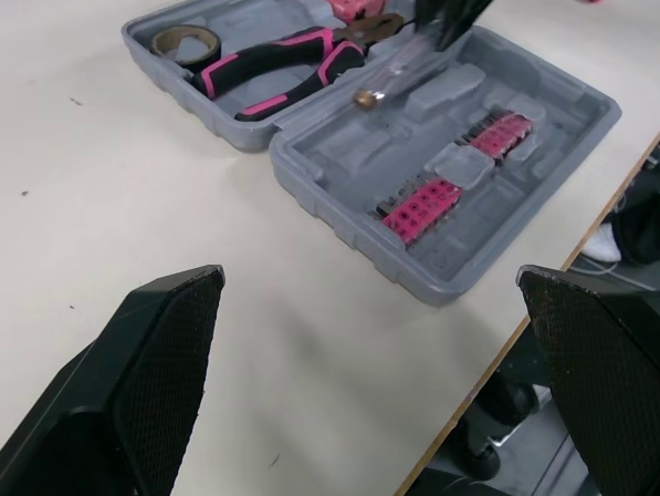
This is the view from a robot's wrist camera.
<question>Say the depth of the tape roll at [178, 39]. Report lengths in cm.</question>
<answer>27.6 centimetres</answer>
<question>Say the depth of point [359, 362]. Report lengths in cm.</question>
<answer>17.9 centimetres</answer>
<question>Say the depth of point [318, 102]. Report lengths in cm.</question>
<answer>24.5 centimetres</answer>
<question>Say the depth of point [146, 106]. Report lengths in cm.</question>
<answer>25.1 centimetres</answer>
<question>Say the depth of point [538, 236]. Report lengths in cm.</question>
<answer>22.4 centimetres</answer>
